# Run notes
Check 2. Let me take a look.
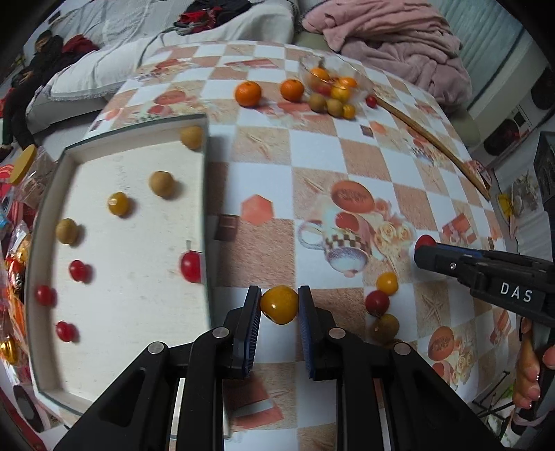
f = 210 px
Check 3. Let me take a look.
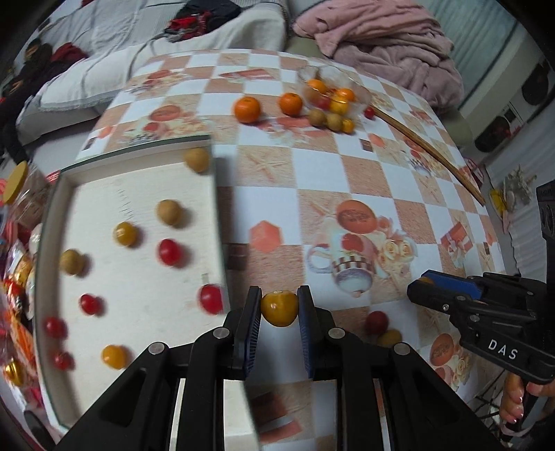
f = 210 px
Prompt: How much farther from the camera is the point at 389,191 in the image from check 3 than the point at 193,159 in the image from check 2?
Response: 1.9 inches

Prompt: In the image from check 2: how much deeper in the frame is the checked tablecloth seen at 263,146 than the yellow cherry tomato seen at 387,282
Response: 2.1 inches

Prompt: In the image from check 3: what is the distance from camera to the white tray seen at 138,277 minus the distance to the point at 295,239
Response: -1.8 inches

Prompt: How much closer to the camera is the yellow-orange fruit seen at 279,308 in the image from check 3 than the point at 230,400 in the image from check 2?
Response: 1.0 inches

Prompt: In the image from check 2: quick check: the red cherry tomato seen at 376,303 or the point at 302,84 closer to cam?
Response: the red cherry tomato seen at 376,303

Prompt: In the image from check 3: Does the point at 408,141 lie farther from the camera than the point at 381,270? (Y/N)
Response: Y

